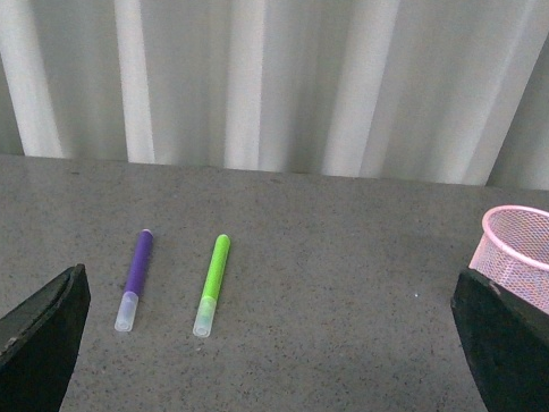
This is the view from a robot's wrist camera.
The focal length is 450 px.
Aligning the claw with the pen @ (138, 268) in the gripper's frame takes 10 cm left and 23 cm down.
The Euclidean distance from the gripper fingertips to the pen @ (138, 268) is 38 cm.
